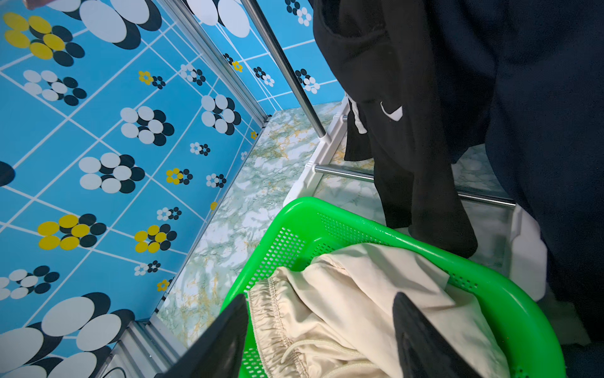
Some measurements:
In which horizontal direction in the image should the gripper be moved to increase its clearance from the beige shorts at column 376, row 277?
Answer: Left.
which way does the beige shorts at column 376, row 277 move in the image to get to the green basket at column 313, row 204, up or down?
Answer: Up.
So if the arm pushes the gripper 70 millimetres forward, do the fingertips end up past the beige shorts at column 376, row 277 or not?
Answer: Nope.
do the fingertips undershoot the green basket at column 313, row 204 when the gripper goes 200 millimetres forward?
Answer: Yep.
